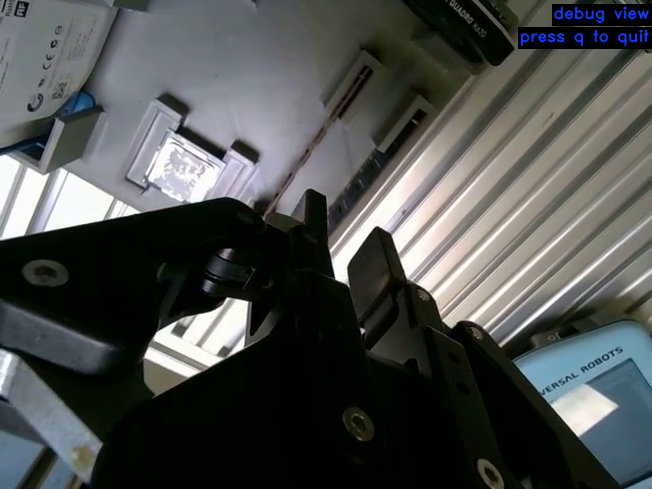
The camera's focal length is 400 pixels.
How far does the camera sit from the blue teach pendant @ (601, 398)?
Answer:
31.0 cm
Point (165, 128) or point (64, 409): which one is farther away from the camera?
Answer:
point (165, 128)
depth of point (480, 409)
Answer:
7.8 cm
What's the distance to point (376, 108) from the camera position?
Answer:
23.2 cm
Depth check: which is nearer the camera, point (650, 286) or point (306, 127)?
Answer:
point (306, 127)
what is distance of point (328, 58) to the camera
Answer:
21.9 cm
